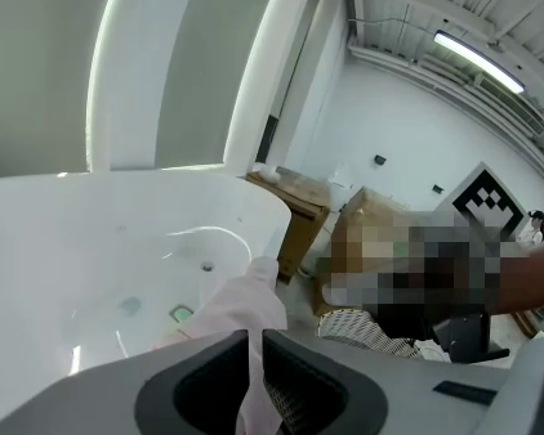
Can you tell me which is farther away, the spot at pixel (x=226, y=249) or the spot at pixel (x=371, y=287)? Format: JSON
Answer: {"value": "spot at pixel (x=226, y=249)"}
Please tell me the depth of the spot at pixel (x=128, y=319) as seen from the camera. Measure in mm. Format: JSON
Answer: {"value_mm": 504}
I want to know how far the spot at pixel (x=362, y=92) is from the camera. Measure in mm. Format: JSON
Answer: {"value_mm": 2726}
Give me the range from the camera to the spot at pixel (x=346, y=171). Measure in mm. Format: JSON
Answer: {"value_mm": 3052}
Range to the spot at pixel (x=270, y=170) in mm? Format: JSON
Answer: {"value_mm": 1024}
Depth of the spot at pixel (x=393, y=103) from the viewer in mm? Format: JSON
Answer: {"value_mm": 2628}
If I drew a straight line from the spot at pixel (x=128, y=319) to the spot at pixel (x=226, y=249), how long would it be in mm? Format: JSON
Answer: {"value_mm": 542}
